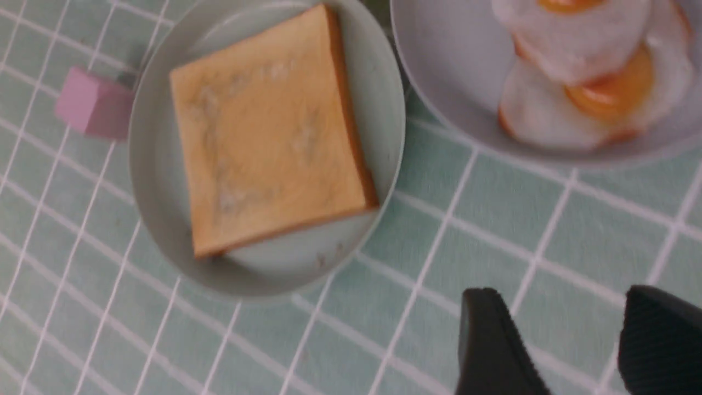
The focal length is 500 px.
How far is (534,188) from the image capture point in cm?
25.1

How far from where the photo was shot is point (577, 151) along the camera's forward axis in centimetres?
23.5

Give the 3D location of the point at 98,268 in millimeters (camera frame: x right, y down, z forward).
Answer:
(-187, 44, 356)

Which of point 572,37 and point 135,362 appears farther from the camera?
point 135,362

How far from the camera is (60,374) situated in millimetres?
363

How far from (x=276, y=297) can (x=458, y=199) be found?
0.386 ft

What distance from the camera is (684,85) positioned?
0.225 meters

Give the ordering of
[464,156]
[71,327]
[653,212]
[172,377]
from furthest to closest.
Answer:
[71,327] > [172,377] > [464,156] > [653,212]

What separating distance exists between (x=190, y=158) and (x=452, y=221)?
16.4 centimetres

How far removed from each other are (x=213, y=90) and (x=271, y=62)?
1.67 inches

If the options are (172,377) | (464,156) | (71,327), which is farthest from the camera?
(71,327)

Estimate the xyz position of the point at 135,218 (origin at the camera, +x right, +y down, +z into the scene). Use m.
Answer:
(-0.157, 0.008, 0.347)

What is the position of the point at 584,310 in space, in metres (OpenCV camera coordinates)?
(0.106, 0.049, 0.238)

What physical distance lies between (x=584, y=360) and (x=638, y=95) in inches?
4.94

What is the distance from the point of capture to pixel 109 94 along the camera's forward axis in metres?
0.325

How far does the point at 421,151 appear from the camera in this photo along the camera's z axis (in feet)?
0.903

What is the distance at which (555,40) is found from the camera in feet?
0.787

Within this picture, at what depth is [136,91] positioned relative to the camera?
0.354 m

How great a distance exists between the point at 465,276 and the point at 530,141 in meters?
0.075

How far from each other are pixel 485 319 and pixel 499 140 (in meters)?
0.166

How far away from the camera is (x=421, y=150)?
27.5cm

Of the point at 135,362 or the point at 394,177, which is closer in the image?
the point at 394,177

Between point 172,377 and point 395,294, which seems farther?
point 172,377
